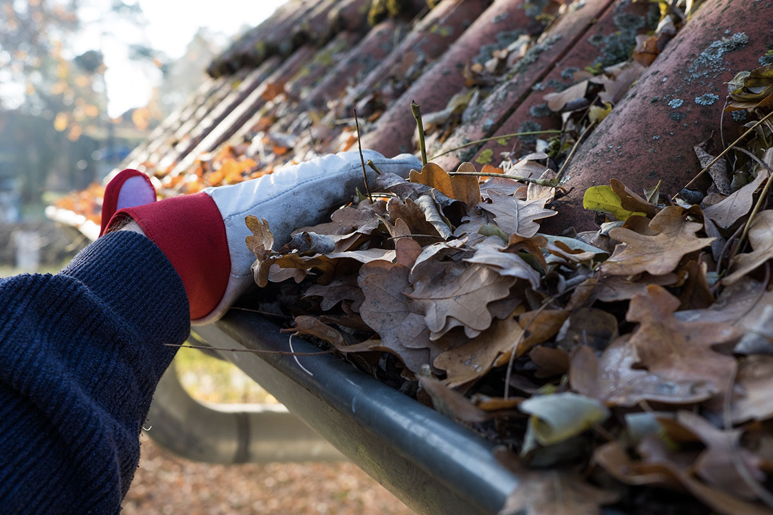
how far between the red glove cuff at (189, 244) and the dead leaf at (627, 380)
Tell me briefly. Answer: roughly 31.8 centimeters
Which of these two is further from the camera: the ribbed knit cuff at (136, 291), the dead leaf at (627, 380)? Answer in a sentence. Answer: The ribbed knit cuff is more distant.
Where along the depth axis is the white work glove at (225, 211), counting from the camera? Tell me briefly. Answer: 54.2 centimeters.
